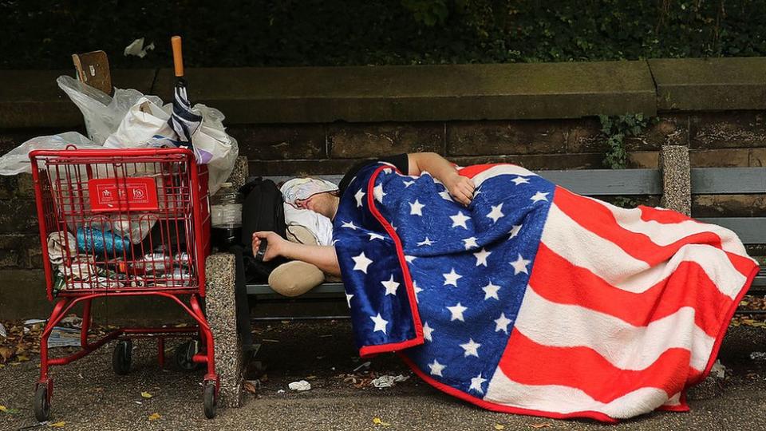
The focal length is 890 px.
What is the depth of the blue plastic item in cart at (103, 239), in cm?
376.0
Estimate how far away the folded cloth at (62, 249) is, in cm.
377.1
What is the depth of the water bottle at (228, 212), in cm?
418.8
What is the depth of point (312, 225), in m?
4.37
